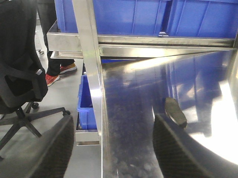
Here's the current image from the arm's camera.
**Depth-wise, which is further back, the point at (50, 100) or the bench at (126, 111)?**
The point at (50, 100)

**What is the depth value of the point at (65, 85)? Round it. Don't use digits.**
Two hundred seven centimetres

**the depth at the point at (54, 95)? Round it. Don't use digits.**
One hundred ninety-one centimetres

